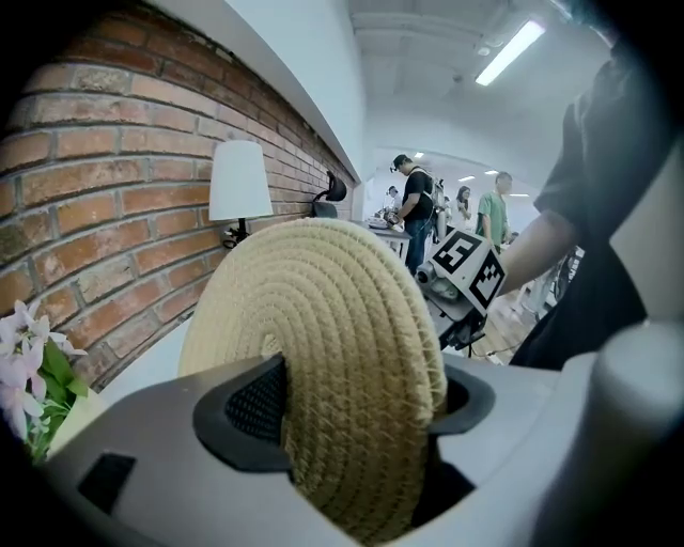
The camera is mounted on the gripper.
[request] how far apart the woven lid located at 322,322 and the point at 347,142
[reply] 159.7 cm
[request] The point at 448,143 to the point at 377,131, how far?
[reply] 121.9 cm
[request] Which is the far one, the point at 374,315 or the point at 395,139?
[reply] the point at 395,139
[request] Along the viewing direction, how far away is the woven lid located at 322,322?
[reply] 9.1 cm
